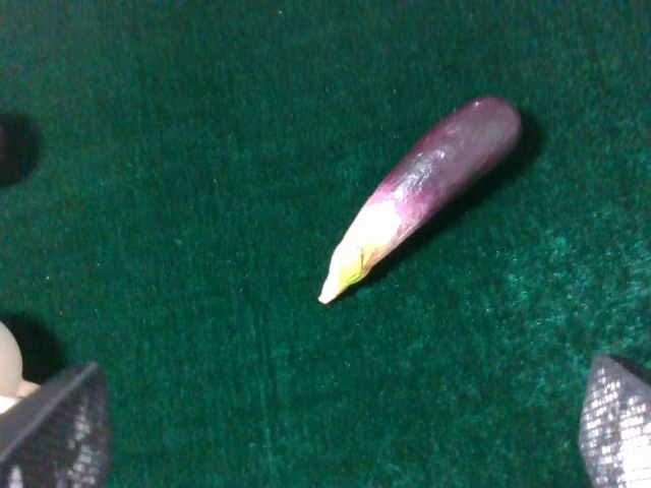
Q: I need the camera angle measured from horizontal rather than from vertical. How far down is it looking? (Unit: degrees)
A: 77
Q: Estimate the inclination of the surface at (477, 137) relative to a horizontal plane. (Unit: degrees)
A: 15
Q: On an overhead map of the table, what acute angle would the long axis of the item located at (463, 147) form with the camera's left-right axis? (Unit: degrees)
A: 39
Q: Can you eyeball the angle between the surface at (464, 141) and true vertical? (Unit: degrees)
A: 82
